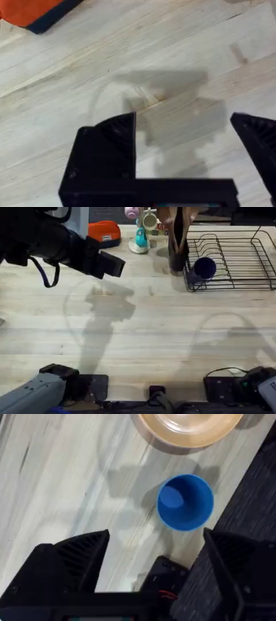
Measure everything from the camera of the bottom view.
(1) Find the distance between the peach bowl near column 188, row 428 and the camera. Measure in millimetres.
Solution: 323
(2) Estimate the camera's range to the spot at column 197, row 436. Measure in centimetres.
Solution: 31.9
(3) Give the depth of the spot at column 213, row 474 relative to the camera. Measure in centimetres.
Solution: 35.5
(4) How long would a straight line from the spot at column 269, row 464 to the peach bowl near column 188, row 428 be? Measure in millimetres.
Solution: 1104
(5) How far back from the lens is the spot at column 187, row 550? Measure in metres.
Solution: 0.390
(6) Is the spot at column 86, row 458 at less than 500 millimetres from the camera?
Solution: Yes.
